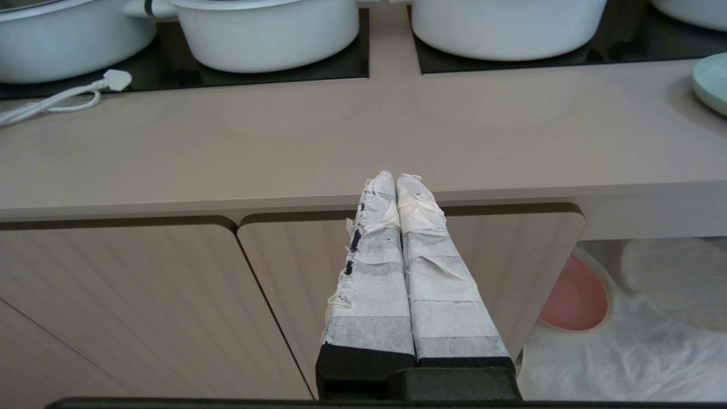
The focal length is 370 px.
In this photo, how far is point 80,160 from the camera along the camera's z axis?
1.484 ft

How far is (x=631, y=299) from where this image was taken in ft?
2.38

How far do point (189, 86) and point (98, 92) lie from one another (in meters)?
0.14

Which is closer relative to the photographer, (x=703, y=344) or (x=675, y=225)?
(x=675, y=225)

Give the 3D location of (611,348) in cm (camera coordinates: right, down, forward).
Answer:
(46.1, 25.6, 67.8)

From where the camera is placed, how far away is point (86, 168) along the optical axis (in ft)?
1.44

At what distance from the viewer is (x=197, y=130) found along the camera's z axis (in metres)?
0.48

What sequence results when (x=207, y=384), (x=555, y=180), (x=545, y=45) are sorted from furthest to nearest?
1. (x=207, y=384)
2. (x=545, y=45)
3. (x=555, y=180)

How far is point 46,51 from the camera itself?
57.8 centimetres

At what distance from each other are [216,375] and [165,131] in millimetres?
472

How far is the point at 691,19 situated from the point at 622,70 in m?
0.22

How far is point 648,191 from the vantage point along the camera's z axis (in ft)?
1.23

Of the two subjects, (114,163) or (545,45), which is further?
(545,45)

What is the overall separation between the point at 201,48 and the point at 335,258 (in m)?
0.41

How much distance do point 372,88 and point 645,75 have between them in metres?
0.39

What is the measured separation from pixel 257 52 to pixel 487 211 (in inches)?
16.24

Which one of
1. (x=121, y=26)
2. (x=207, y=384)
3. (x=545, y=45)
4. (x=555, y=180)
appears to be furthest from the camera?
(x=207, y=384)

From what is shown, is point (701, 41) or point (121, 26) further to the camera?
point (121, 26)

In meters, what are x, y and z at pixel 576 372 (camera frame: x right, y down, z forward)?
(0.404, 0.306, 0.691)

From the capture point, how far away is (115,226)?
0.41 metres

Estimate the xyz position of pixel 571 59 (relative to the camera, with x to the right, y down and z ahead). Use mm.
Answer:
(316, -233, 555)

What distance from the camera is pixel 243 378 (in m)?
0.70

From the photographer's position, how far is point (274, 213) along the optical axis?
402 mm
